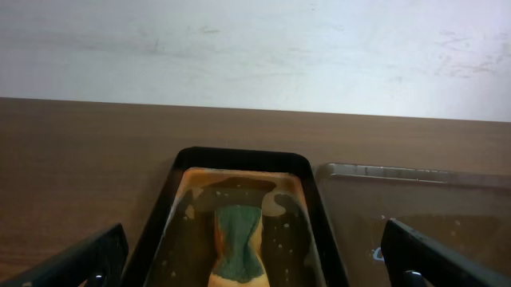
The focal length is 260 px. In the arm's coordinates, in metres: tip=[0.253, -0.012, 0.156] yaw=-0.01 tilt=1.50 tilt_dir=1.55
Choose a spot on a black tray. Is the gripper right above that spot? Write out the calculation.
Black tray: at (220, 159)
Spot straight below the gripper: below the image
Gap right in the image: about -0.041 m
Gap up in the image: about 0.262 m
Image right, in the arm's axes = (cos(yaw), sin(yaw)) = (cos(-0.01), sin(-0.01)) = (1.000, -0.010)
Image up, in the arm's axes = (-sin(yaw), cos(yaw)) = (0.010, 1.000)
Move = gap right * image right + gap up * image up = -0.041 * (1.000, -0.010) + 0.262 * (0.010, 1.000) = (-0.038, 0.262) m
Target = tip + move = (0.253, -0.012) + (-0.038, 0.262) = (0.215, 0.250) m
Distance to move = sqrt((-0.038)^2 + 0.262^2) = 0.265 m
Lined up (within 0.02 m)? 0.265 >= 0.02, so no
